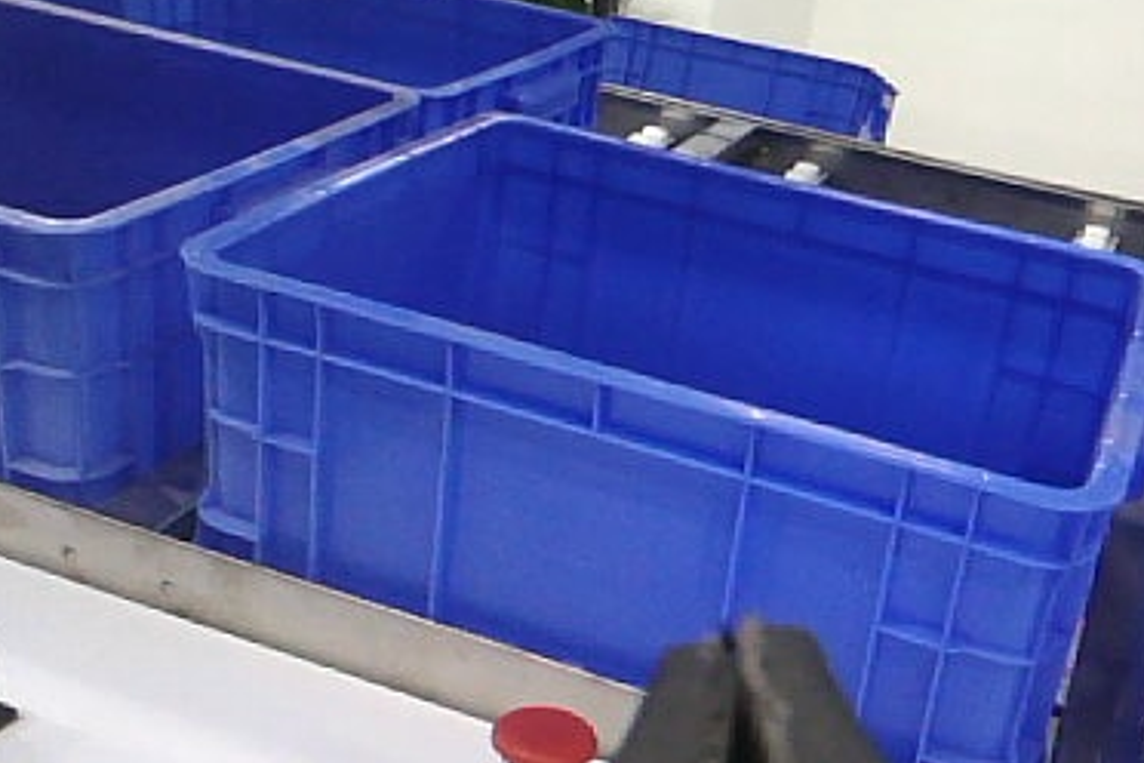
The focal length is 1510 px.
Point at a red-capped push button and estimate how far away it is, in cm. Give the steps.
Pixel: (539, 739)
Opposite edges: (493, 743), (598, 743)
Size in pixels = 598 - 493 = 105 px
Real size: about 3.7 cm
Distance from the camera = focal length * real size / size in pixels = 1510 * 3.7 / 105 = 53.2 cm
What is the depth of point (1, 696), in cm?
64.4
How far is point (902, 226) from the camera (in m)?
0.890
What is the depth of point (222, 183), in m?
0.779
